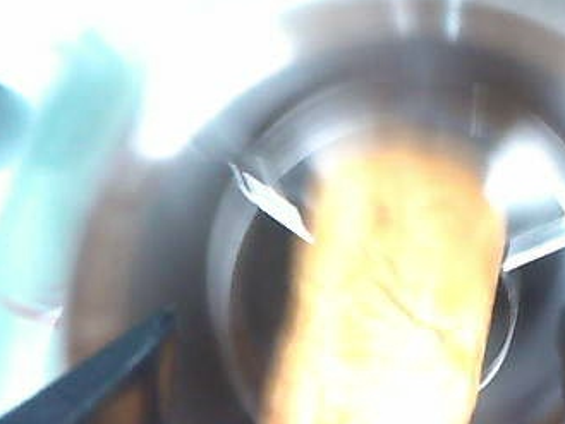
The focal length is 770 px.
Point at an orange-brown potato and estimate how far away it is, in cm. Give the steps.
Location: (380, 332)
Opposite edges: (287, 318), (481, 364)
Size in pixels = √((481 - 287)² + (364 - 318)²) = 199 px
Real size ≈ 4.4 cm
Depth = focal length × real size / size in pixels = 770 × 4.4 / 199 = 17.0 cm
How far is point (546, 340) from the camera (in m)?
0.228
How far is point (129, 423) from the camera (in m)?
0.101
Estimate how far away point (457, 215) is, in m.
0.169
